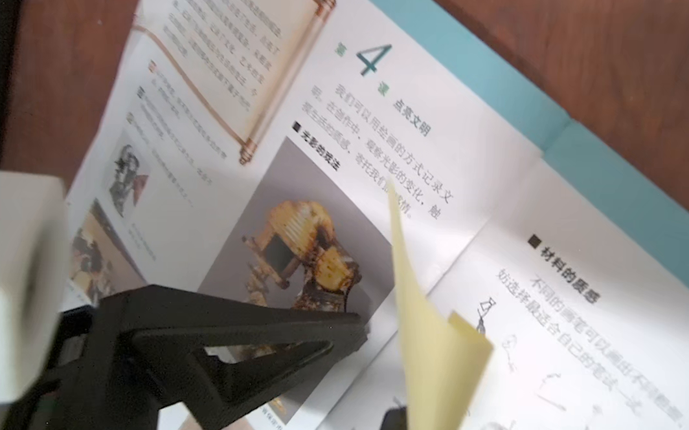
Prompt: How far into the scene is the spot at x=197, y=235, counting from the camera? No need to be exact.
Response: 22 centimeters

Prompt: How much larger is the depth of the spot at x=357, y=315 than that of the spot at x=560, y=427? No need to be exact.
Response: 3 centimeters

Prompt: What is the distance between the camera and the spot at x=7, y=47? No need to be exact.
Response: 29 centimeters

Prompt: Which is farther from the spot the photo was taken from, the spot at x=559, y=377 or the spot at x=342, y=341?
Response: The spot at x=342, y=341

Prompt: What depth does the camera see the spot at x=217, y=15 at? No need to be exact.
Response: 20 centimeters

